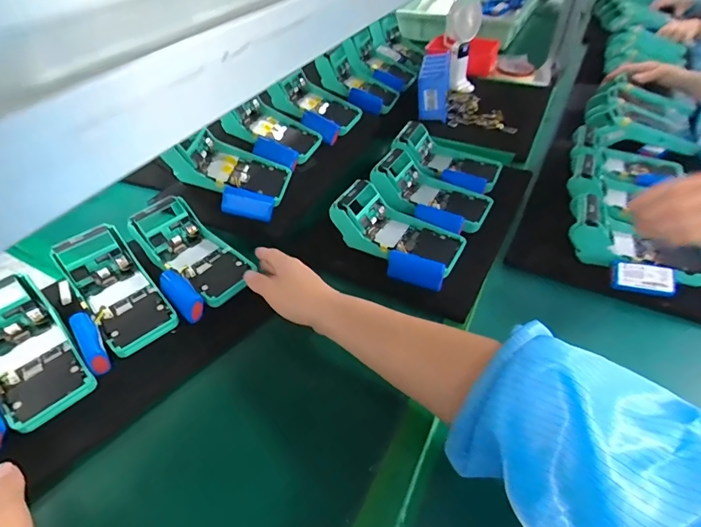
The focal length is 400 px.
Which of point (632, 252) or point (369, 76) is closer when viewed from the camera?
point (632, 252)

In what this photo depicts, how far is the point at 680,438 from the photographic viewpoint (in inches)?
8.51

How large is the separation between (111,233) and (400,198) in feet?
1.246

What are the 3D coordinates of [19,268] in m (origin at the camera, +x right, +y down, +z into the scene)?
(-0.478, 0.008, 0.576)

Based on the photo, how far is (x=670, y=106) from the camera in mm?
724

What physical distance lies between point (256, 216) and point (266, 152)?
4.73 inches

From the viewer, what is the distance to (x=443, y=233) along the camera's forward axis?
1.749 ft

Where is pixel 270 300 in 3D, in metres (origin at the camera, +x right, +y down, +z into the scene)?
(-0.083, 0.038, 0.411)

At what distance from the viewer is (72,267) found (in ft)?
1.538

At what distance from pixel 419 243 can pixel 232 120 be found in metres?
0.351

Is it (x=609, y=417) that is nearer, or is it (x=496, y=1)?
(x=609, y=417)

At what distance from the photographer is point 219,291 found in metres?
0.483

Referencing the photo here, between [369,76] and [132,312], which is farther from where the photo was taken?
[369,76]

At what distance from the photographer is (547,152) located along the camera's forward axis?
72.9cm

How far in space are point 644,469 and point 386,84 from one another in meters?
0.778

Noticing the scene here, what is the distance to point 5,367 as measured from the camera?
0.417 metres

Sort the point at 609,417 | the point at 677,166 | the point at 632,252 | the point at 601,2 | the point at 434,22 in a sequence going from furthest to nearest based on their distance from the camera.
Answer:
the point at 601,2, the point at 434,22, the point at 677,166, the point at 632,252, the point at 609,417

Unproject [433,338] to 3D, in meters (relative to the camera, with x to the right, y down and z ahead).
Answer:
(0.071, 0.064, 0.343)

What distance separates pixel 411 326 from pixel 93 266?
1.269 feet

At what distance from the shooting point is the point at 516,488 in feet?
0.842

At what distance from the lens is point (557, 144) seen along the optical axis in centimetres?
71.0

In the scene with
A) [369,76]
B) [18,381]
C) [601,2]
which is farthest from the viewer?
[601,2]

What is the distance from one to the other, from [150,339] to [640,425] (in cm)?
43.8
